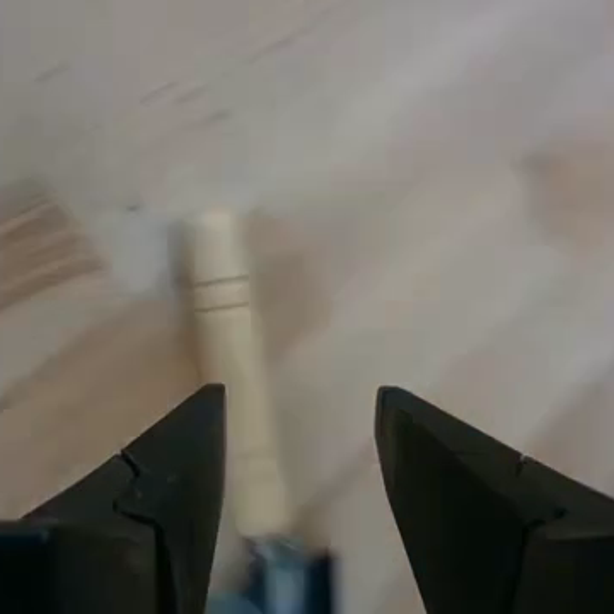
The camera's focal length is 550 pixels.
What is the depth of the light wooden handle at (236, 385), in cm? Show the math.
Actual size: about 11.4 cm
Edges: (208, 212), (261, 536)
Size in pixels = sqrt((261 - 208)^2 + (536 - 212)^2) = 328 px
Depth = focal length * actual size / size in pixels = 550 * 11.4 / 328 = 19.1 cm
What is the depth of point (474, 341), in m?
0.240
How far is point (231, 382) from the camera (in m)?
0.192
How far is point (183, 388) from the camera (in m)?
0.188
